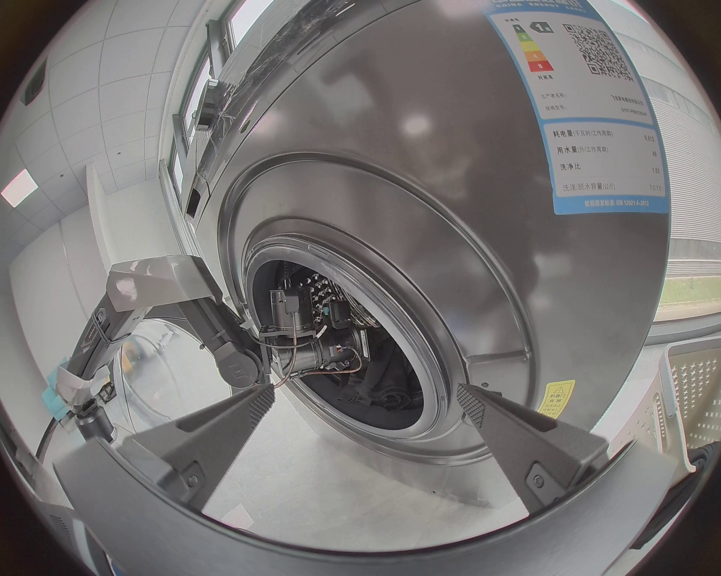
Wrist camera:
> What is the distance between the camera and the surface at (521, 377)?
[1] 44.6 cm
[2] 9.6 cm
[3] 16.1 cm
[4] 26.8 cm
[2] 9.6 cm
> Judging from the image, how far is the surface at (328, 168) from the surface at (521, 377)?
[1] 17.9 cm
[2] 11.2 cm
[1] 17.9 cm
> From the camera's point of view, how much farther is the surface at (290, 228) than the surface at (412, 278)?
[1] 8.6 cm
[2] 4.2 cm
[2] 4.2 cm
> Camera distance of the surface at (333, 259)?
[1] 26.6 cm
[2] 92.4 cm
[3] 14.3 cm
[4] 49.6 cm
[3] 14.3 cm
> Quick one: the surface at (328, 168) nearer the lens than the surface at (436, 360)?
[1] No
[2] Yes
[2] Yes
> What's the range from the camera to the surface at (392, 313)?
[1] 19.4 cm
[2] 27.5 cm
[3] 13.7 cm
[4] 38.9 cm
[3] 13.7 cm
